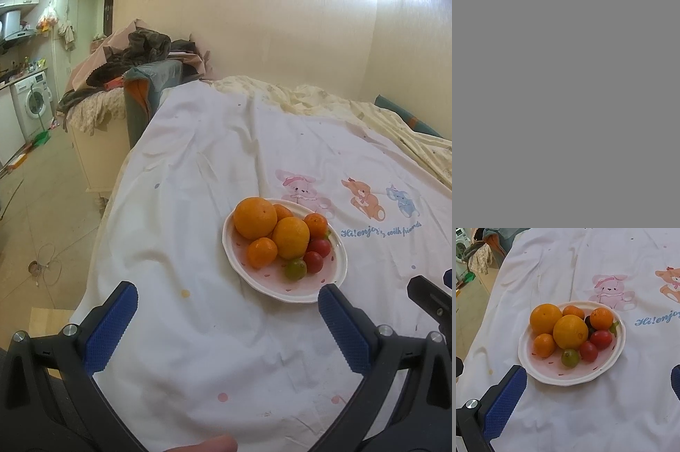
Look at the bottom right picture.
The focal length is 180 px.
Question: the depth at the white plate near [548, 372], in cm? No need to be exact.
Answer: It's about 30 centimeters away.

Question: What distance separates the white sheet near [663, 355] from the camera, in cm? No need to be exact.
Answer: Looks like 25 centimeters.

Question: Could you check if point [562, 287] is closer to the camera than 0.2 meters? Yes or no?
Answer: no

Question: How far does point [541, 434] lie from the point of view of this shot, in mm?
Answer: 232 millimeters.

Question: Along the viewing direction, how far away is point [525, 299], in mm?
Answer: Roughly 438 millimeters from the viewpoint.

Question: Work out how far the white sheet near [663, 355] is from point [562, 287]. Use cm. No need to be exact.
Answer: Just about 30 centimeters.

